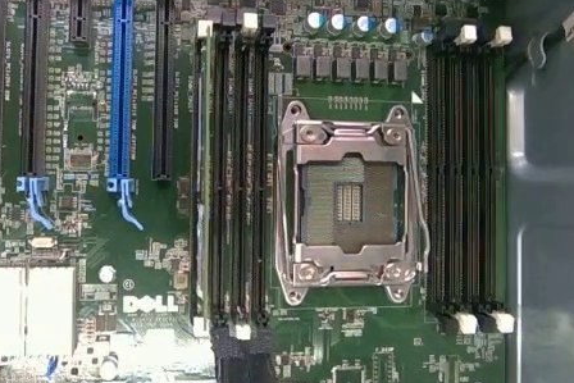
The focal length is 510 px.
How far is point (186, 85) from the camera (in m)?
0.253
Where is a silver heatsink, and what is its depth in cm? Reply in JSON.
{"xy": [23, 309], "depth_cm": 23.2}
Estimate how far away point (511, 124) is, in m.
0.274
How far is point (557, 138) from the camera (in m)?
0.245
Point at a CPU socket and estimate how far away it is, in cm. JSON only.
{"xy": [346, 203], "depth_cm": 25.9}
